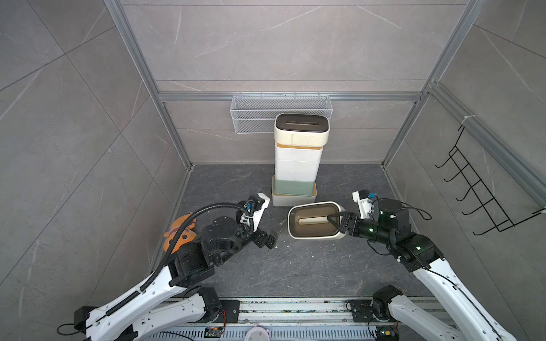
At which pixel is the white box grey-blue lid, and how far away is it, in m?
(294, 170), 0.865 m
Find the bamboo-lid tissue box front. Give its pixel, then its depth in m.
(294, 170), 0.865 m
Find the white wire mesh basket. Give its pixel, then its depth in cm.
(247, 116), 90.4 cm
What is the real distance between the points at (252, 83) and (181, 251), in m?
0.739
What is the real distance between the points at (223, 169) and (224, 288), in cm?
63.7
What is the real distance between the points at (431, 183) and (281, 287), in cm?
79.3
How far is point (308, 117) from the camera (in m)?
0.776
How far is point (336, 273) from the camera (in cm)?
84.2
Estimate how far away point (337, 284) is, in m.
0.812
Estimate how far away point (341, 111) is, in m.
1.000
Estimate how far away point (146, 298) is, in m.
0.412
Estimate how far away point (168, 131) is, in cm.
105.6
